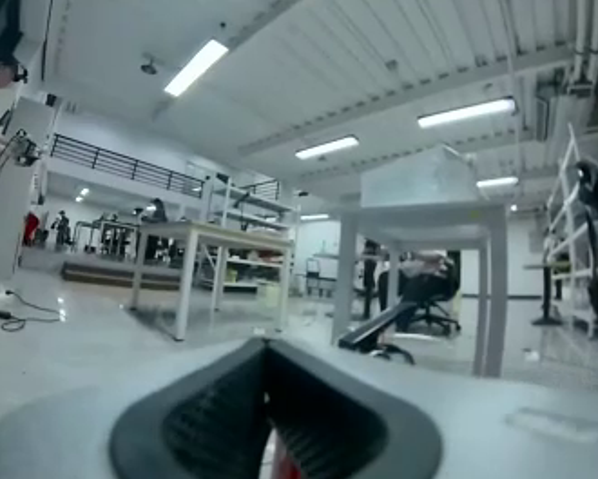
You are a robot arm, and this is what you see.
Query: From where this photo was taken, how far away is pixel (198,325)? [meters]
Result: About 1.93 m
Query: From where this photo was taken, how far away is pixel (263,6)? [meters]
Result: About 1.90 m
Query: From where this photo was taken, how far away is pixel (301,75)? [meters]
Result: About 2.87 m
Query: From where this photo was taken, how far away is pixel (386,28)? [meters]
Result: About 2.12 m
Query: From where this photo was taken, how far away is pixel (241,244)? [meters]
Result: About 1.93 m
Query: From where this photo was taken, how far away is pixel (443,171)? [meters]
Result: About 0.92 m
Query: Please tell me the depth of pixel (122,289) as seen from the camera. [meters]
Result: About 2.68 m
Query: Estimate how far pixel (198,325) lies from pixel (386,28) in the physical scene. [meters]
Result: About 3.07 m
